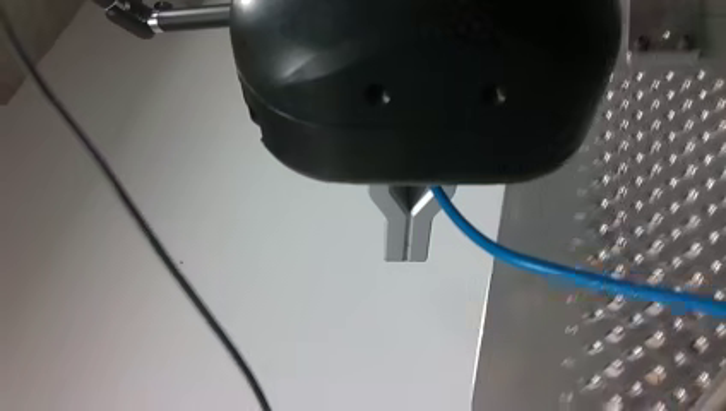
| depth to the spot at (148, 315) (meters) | 1.29 |
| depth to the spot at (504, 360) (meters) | 0.30 |
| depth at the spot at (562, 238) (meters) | 0.33 |
